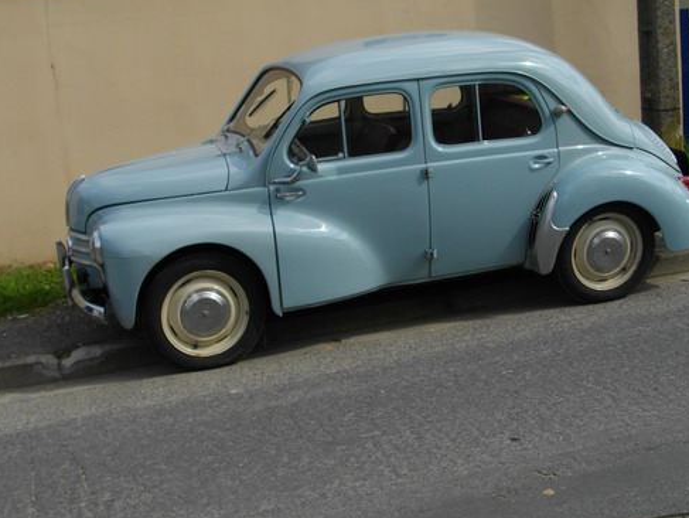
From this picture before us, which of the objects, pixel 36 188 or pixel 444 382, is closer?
pixel 444 382

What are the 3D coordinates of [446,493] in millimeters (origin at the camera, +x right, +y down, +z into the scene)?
(420, 965, 4735)

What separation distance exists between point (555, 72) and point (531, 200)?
815mm

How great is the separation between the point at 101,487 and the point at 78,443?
64cm

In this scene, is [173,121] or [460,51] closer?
[460,51]

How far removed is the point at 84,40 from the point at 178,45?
80cm

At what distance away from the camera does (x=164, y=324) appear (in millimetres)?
6499

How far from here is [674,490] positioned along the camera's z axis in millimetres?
4591

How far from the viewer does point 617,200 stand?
7.01 m

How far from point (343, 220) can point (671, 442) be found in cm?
247

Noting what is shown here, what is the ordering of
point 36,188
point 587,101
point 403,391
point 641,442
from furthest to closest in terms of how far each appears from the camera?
1. point 36,188
2. point 587,101
3. point 403,391
4. point 641,442

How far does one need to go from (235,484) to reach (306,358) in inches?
74.5

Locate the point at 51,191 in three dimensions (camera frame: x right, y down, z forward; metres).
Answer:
(-2.53, -0.58, 9.86)

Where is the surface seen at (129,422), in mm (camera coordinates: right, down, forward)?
(-1113, 845, 5946)

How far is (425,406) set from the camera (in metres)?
5.76

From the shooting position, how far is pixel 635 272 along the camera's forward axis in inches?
287

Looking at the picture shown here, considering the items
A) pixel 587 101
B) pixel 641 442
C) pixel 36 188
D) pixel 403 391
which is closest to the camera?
pixel 641 442

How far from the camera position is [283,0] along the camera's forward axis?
398 inches

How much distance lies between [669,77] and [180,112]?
4347 mm

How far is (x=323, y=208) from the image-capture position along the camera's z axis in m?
6.72

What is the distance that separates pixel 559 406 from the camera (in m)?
5.60

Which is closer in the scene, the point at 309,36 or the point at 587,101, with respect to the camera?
the point at 587,101

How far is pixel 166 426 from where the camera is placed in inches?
229
